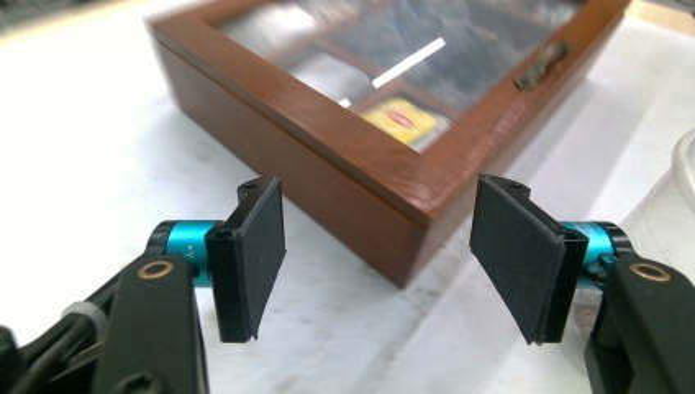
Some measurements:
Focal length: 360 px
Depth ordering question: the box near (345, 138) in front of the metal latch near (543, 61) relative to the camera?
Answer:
yes
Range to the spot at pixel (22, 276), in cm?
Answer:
16.6 centimeters or so.
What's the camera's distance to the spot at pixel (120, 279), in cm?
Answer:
It's about 6.3 centimeters away.
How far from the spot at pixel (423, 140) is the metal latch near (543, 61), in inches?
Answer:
Just about 3.5 inches.
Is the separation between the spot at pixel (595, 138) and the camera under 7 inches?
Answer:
no
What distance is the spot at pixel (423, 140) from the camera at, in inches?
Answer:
Roughly 6.2 inches from the viewpoint.
